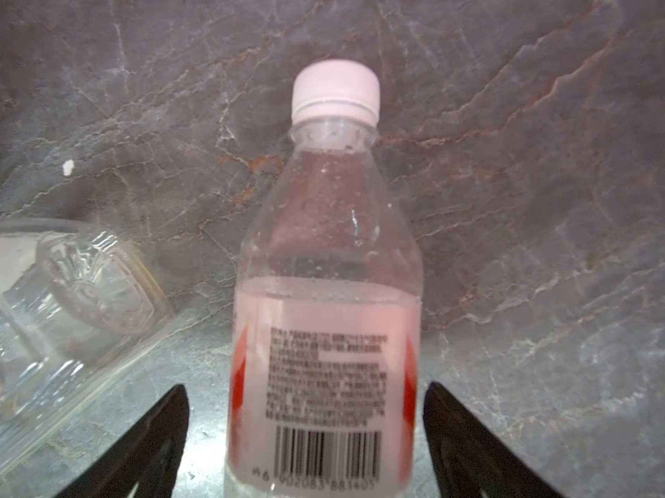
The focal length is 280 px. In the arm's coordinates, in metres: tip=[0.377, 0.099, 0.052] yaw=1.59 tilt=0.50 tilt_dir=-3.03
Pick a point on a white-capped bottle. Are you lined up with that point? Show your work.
White-capped bottle: at (297, 313)
Where the gripper would land: (299, 401)
Error right in the image ≈ 0.002 m
Error up in the image ≈ 0.031 m
Image right, in the arm's axes = (cos(yaw), sin(yaw)) = (cos(1.59), sin(1.59)) = (-0.019, 1.000)
Image up, in the arm's axes = (-sin(yaw), cos(yaw)) = (-1.000, -0.019)
Move = error right × image right + error up × image up = 0.002 × (-0.019, 1.000) + 0.031 × (-1.000, -0.019) = (-0.031, 0.001) m
New position = tip + move = (0.377, 0.099) + (-0.031, 0.001) = (0.346, 0.100) m
Distance to move = √((-0.031)² + 0.001²) = 0.031 m
Lined up (within 0.02 m)? 0.031 ≥ 0.02, so no
